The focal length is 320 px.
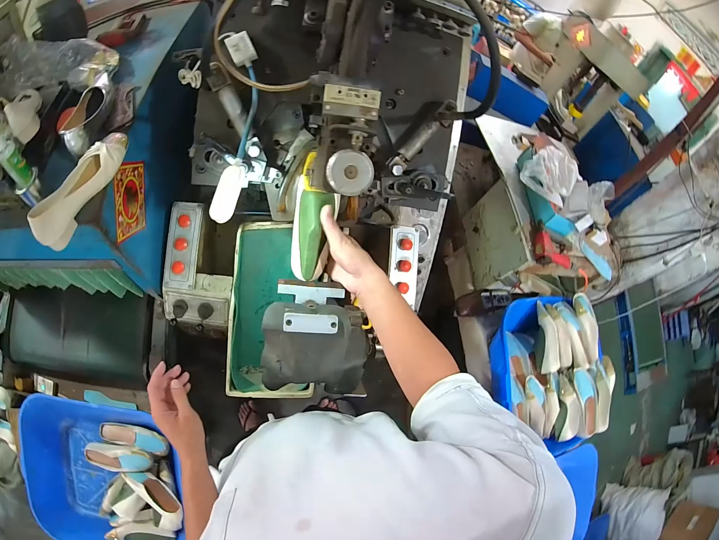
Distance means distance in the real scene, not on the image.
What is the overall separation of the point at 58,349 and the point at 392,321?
999mm

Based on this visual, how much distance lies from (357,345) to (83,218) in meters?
0.521

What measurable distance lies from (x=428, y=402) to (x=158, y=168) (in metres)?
0.777

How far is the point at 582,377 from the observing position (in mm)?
819

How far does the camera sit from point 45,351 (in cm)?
61.8

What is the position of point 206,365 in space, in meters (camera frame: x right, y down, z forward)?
(-0.597, 0.384, 1.126)

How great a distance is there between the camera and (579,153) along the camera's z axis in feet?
5.206

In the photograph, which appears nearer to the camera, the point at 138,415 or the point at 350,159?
the point at 350,159

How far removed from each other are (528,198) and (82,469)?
171.7 cm

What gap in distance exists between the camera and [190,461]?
379 mm

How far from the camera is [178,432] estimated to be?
38.8 centimetres

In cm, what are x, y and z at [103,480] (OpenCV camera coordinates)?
(-79.0, 69.7, 60.1)

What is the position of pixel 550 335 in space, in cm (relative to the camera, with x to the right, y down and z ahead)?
(62.3, 20.6, 88.0)

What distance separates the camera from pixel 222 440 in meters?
1.181

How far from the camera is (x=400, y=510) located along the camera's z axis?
210mm

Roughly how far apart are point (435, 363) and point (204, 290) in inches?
23.35

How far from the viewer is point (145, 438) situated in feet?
2.102

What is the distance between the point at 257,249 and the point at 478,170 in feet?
3.567

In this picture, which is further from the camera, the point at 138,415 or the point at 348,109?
the point at 138,415

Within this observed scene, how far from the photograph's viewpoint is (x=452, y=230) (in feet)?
4.059
